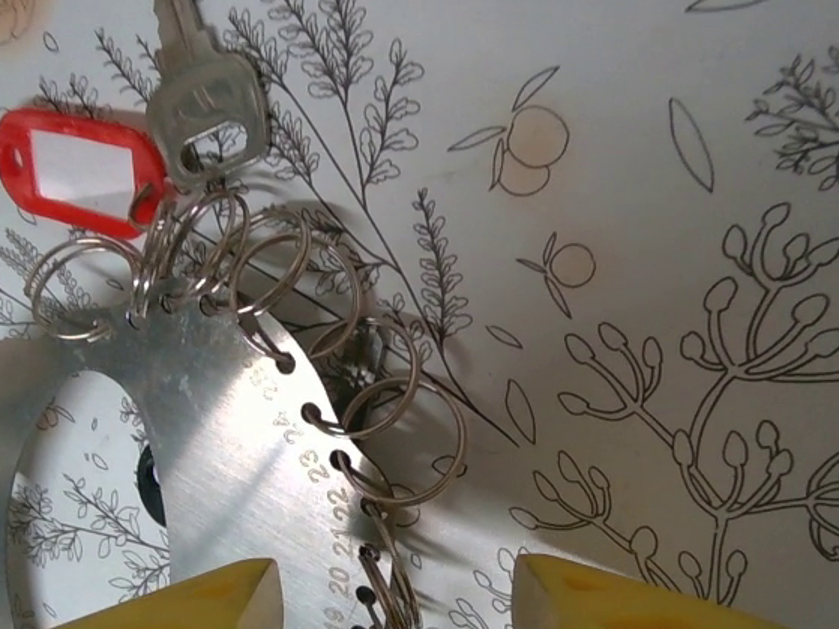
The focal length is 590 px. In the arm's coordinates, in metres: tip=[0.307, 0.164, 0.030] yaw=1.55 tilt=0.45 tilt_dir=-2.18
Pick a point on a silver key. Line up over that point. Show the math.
Silver key: pixel (206, 98)
Going straight down, the gripper lands at: (434, 528)
Offset right in the image ≈ -0.043 m
Offset up in the image ≈ 0.081 m
Image right, in the arm's axes = (cos(yaw), sin(yaw)) = (cos(1.55), sin(1.55)) = (0.021, 1.000)
Image up, in the arm's axes = (-sin(yaw), cos(yaw)) = (-1.000, 0.021)
Move = offset right × image right + offset up × image up = -0.043 × (0.021, 1.000) + 0.081 × (-1.000, 0.021) = (-0.082, -0.041) m
Goal = tip + move = (0.307, 0.164) + (-0.082, -0.041) = (0.225, 0.123) m
Distance to move = √((-0.082)² + (-0.041)²) = 0.092 m
Already lined up (within 0.02 m)? 0.092 ≥ 0.02, so no
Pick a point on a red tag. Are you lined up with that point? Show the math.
Red tag: pixel (71, 158)
Going straight down, the gripper lands at: (434, 528)
Offset right in the image ≈ -0.079 m
Offset up in the image ≈ 0.072 m
Image right, in the arm's axes = (cos(yaw), sin(yaw)) = (cos(1.55), sin(1.55)) = (0.021, 1.000)
Image up, in the arm's axes = (-sin(yaw), cos(yaw)) = (-1.000, 0.021)
Move = offset right × image right + offset up × image up = -0.079 × (0.021, 1.000) + 0.072 × (-1.000, 0.021) = (-0.074, -0.077) m
Goal = tip + move = (0.307, 0.164) + (-0.074, -0.077) = (0.233, 0.087) m
Distance to move = √((-0.074)² + (-0.077)²) = 0.107 m
Lined up (within 0.02 m)? 0.107 ≥ 0.02, so no
